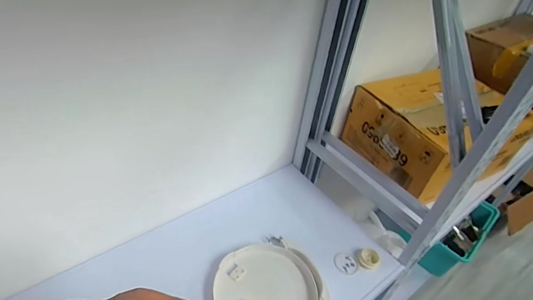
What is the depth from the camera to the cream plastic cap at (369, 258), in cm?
77.1
